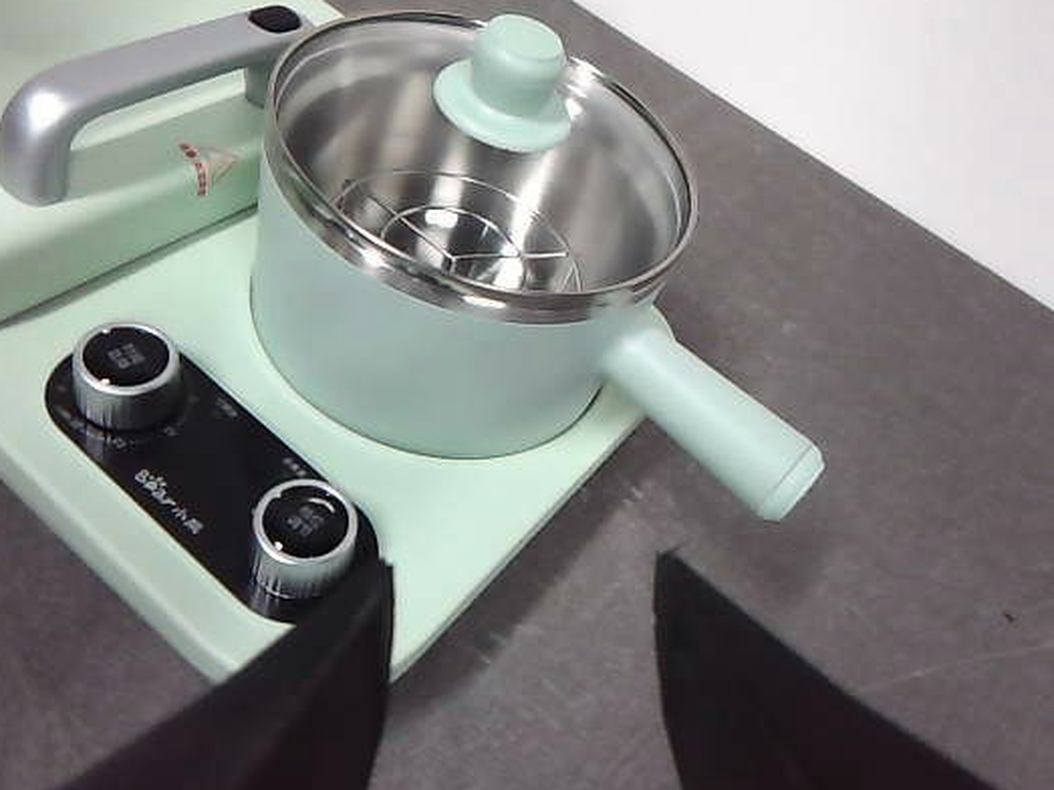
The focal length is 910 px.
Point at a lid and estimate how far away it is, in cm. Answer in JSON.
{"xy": [508, 113], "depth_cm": 30.4}
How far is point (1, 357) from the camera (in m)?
0.315
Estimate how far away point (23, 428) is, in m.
0.302
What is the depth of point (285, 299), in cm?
32.1
